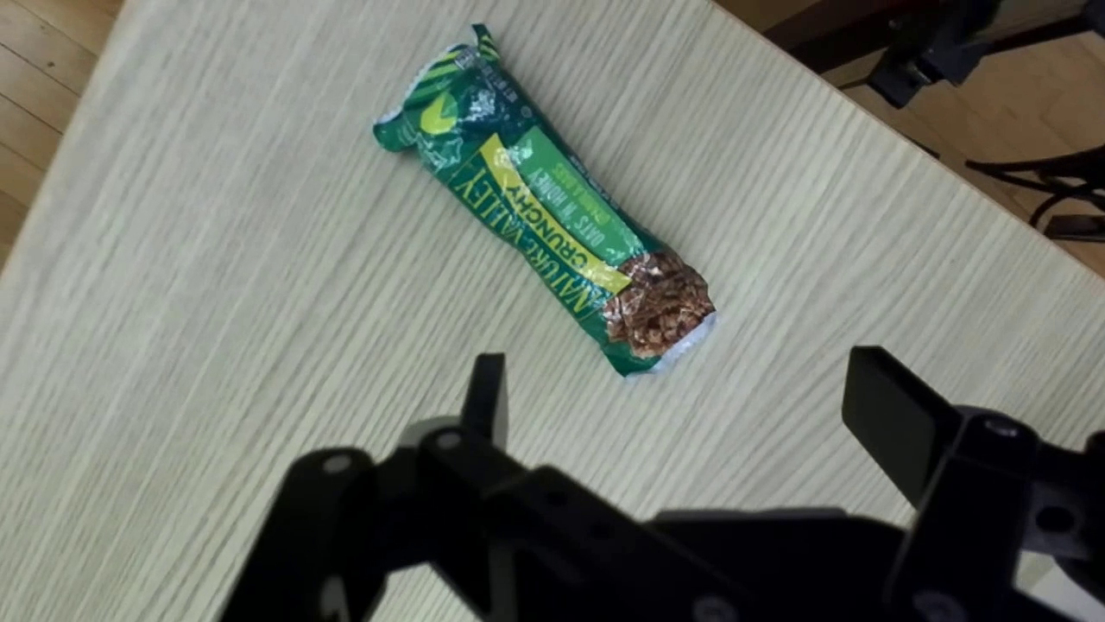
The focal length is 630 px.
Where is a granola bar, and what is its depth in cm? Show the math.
Location: (545, 208)
Opposite edges: (421, 73), (672, 361)
Size in the image = √((672 − 421)² + (361 − 73)²) = 382 px
Actual size ≈ 13.2 cm
Depth = focal length × actual size ÷ size in the image = 630 × 13.2 ÷ 382 = 21.8 cm
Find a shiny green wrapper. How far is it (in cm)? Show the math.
Location: (462, 120)
Opposite edges: (420, 72), (673, 362)
Size in the image = √((673 − 420)² + (362 − 72)²) = 385 px
Actual size ≈ 13.3 cm
Depth = focal length × actual size ÷ size in the image = 630 × 13.3 ÷ 385 = 21.8 cm
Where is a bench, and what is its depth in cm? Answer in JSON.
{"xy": [259, 345], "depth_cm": 23.4}
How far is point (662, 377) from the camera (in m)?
0.250
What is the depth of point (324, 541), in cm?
8.7
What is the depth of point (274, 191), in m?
0.223
